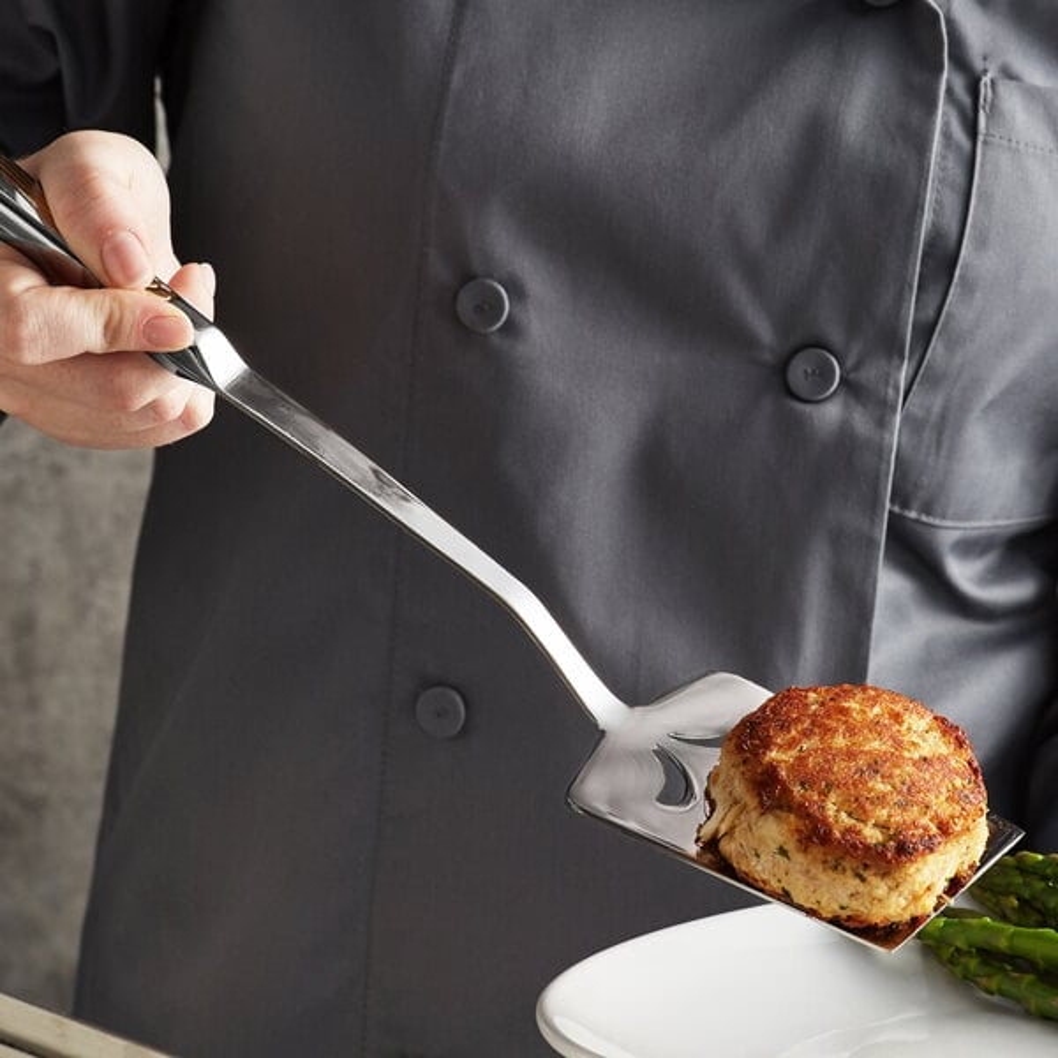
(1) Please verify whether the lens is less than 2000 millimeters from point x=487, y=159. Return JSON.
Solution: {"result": true}
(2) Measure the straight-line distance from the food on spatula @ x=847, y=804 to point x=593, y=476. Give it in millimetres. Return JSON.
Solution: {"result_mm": 166}
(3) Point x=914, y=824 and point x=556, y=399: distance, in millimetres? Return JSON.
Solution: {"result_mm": 198}
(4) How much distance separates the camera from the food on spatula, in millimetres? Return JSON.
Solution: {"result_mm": 702}
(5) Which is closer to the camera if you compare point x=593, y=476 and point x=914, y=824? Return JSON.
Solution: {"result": "point x=914, y=824"}
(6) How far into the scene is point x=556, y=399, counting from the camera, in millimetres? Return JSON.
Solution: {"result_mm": 818}
